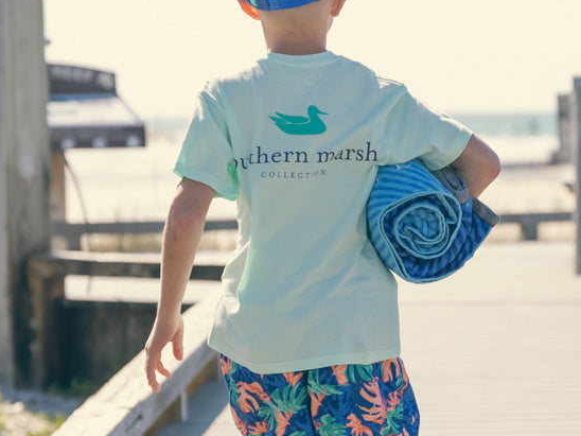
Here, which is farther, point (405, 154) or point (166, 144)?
point (166, 144)

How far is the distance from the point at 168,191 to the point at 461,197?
31.5 m

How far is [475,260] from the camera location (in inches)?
370

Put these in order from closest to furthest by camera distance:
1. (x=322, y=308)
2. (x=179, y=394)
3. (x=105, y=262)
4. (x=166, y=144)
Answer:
(x=322, y=308), (x=179, y=394), (x=105, y=262), (x=166, y=144)

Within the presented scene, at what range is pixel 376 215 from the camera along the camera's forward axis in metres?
2.18

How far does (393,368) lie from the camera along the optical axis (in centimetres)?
232

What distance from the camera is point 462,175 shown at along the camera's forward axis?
2317mm

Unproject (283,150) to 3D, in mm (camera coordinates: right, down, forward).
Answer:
(-8, -116, 2194)

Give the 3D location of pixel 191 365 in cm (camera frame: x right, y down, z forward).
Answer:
(-36, 55, 492)

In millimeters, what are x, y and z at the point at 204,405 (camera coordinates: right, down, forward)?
(-320, 728, 5067)

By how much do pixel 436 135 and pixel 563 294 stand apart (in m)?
5.41

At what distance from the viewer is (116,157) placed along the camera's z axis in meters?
46.1

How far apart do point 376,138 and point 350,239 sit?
7.2 inches

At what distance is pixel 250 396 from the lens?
2333 millimetres

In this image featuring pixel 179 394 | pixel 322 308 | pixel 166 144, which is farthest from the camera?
pixel 166 144

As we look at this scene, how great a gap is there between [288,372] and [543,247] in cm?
813

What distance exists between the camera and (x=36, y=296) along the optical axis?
8.14 metres

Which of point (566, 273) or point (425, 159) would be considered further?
point (566, 273)

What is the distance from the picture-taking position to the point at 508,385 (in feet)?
17.1

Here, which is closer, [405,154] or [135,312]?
[405,154]

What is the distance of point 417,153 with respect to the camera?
7.30ft

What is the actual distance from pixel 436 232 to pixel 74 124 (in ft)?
27.7

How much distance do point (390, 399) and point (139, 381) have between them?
206 centimetres
